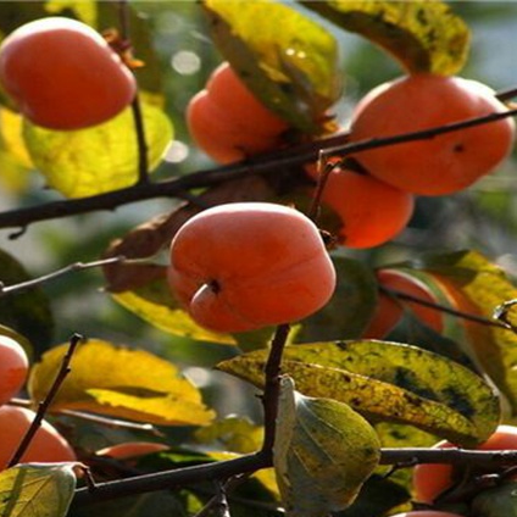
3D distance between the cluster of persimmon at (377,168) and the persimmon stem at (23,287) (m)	0.215
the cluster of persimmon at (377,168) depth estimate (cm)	125.1
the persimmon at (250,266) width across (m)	0.062
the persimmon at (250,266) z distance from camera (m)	0.970
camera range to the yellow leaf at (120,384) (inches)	48.1
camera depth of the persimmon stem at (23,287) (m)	1.125
